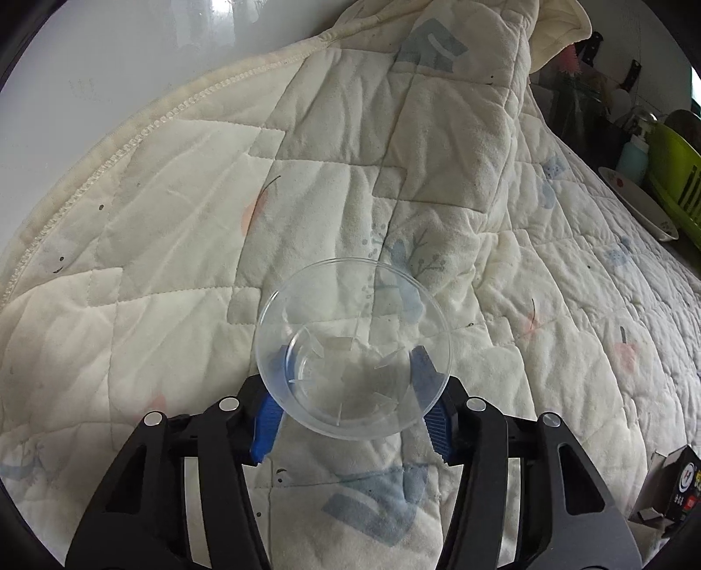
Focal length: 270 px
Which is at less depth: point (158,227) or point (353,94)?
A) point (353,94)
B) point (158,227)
B) point (158,227)

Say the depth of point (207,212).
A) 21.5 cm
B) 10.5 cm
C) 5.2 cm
B) 10.5 cm

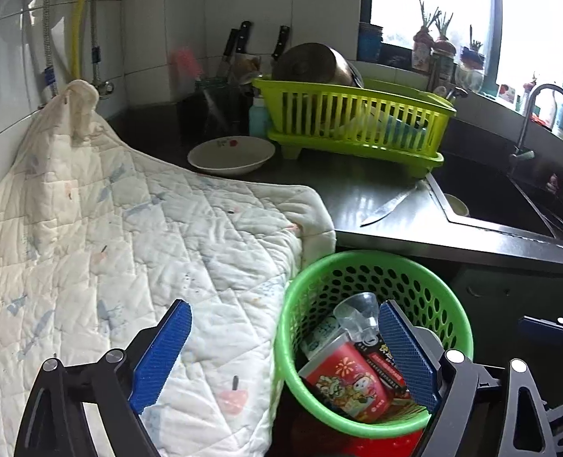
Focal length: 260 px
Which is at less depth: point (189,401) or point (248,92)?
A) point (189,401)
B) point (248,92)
A) point (189,401)

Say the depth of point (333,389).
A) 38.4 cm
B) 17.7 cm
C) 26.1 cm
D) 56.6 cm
C) 26.1 cm

